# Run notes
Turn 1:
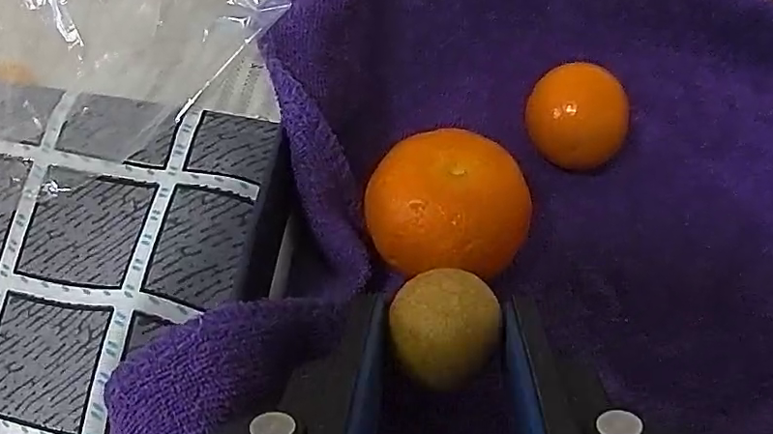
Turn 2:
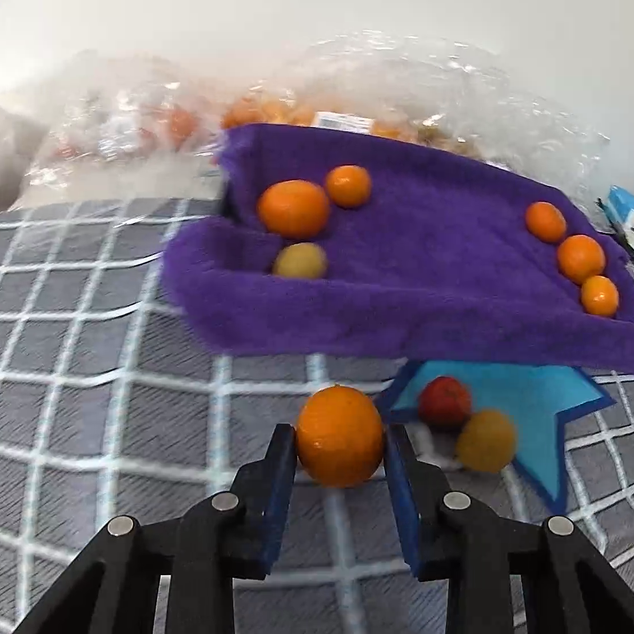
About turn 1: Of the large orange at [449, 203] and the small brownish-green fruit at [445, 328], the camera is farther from the large orange.
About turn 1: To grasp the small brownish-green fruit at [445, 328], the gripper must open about 2.3 centimeters.
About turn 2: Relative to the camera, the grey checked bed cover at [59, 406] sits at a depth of 11.7 centimeters.
